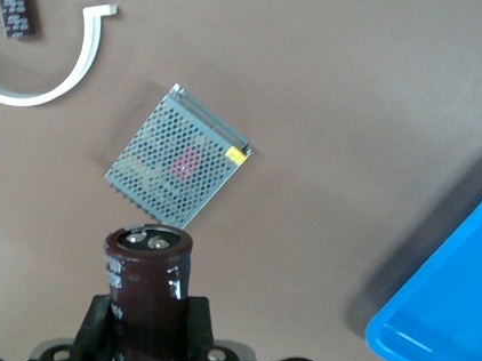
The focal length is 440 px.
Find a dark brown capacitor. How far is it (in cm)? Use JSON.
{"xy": [149, 285], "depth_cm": 13.8}
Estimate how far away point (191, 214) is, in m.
0.454
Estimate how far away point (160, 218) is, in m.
0.465
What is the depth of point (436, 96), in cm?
42.2
